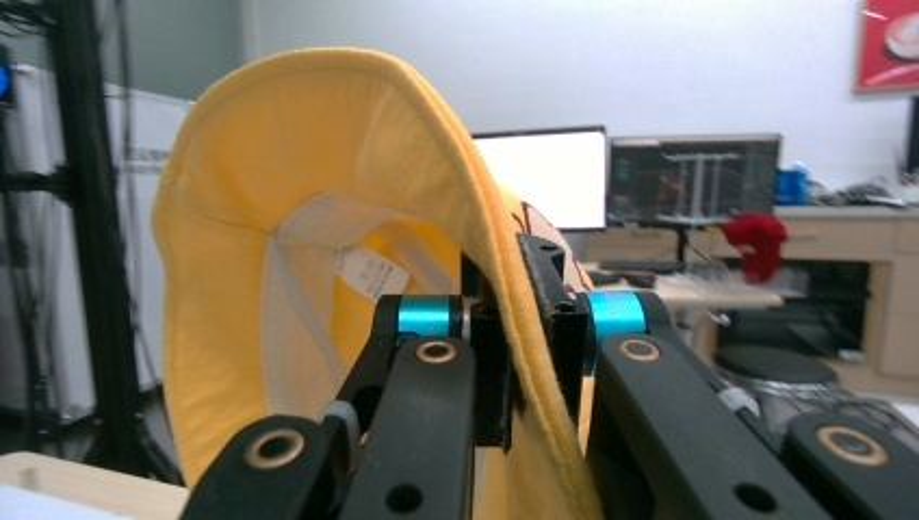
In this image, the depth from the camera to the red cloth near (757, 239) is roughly 4 ft.
